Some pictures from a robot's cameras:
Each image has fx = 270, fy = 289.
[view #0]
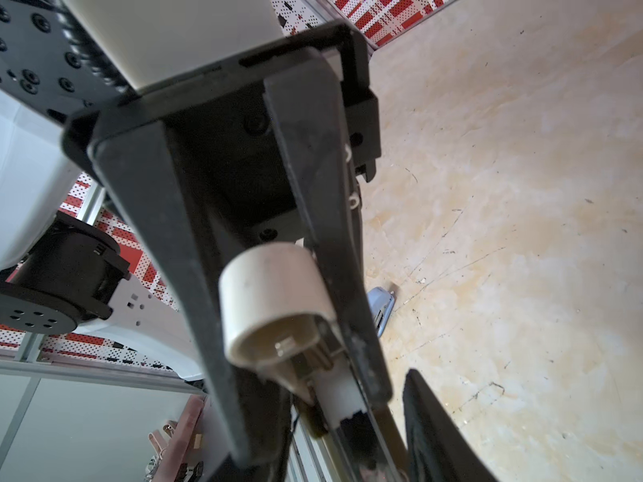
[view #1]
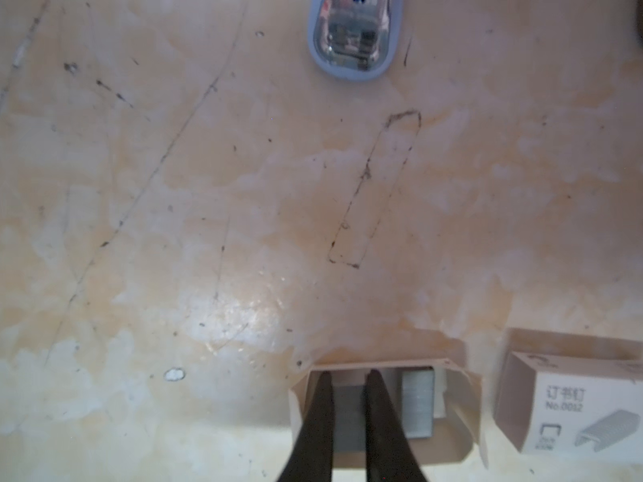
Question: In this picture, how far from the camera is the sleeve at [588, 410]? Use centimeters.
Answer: 8.5

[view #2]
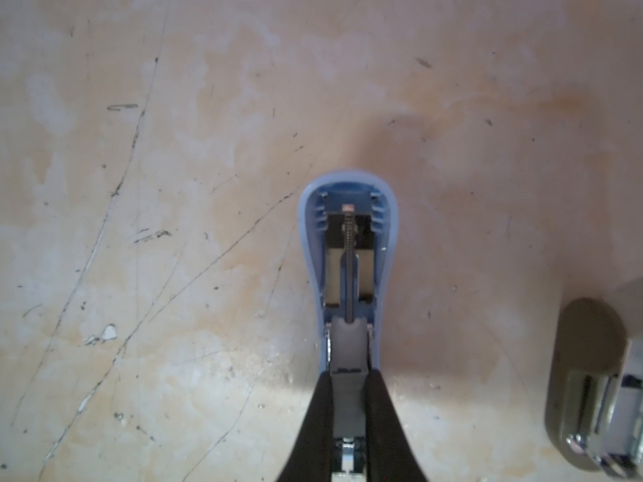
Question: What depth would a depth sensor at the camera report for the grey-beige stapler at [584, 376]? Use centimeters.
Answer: 9.4

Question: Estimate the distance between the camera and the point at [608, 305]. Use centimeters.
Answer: 8.7

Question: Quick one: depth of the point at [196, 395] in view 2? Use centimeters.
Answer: 12.6

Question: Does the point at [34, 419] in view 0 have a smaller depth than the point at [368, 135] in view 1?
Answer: No.

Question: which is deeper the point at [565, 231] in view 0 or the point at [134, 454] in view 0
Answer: point at [134, 454] in view 0

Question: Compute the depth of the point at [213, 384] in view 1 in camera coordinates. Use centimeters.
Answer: 11.2

